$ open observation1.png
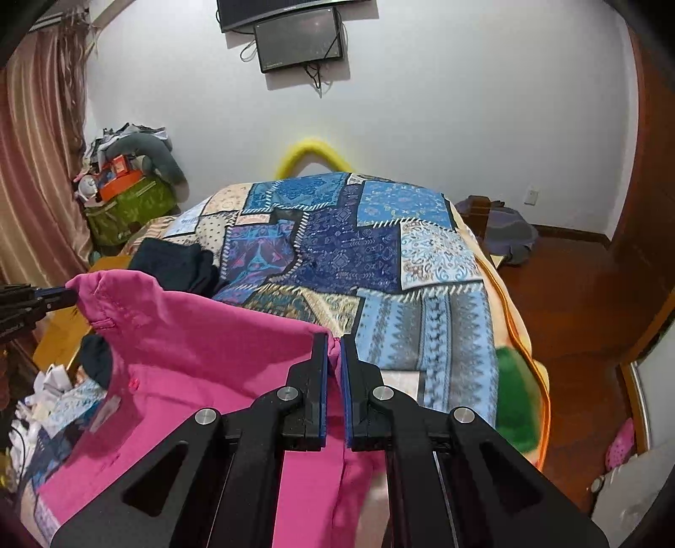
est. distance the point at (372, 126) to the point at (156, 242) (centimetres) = 110.3
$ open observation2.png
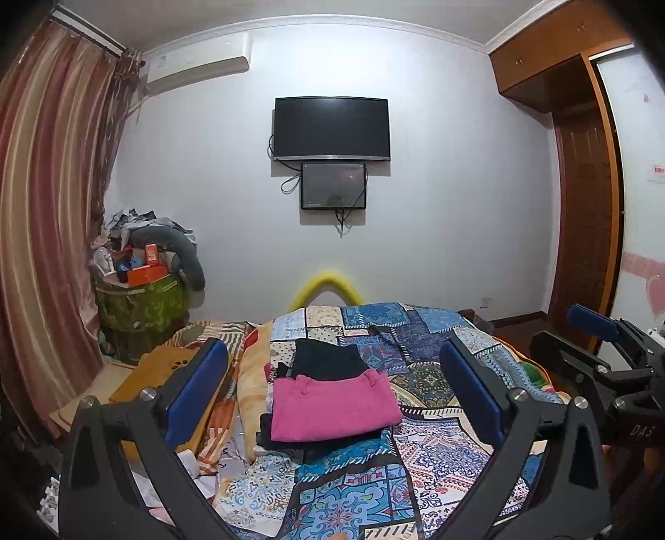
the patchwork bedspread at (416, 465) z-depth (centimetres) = 28.9
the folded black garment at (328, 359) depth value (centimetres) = 64.0
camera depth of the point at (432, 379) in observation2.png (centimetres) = 57.3
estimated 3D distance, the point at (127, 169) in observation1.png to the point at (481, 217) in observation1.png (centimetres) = 177.7
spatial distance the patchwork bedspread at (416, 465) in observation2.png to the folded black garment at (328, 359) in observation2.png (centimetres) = 38.2
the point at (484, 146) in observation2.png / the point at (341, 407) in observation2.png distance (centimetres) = 200.0
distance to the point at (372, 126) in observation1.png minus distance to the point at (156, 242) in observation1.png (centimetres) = 66.0
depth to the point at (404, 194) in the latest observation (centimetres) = 161.0
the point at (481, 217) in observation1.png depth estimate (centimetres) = 67.4
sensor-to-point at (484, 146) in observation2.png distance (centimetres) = 155.9
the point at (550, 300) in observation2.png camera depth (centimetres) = 183.1
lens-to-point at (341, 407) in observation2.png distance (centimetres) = 45.6
